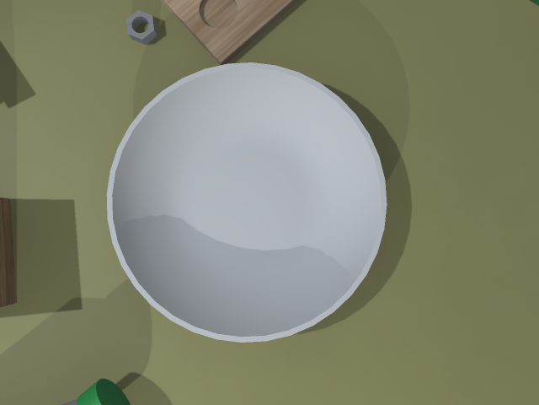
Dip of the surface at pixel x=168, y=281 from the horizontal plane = 42 deg
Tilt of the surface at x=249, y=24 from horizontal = 0 deg
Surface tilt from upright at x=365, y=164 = 39 deg
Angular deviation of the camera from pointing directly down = 4 deg
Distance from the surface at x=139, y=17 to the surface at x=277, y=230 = 155 millimeters
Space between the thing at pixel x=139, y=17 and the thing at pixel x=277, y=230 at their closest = 46 millimeters
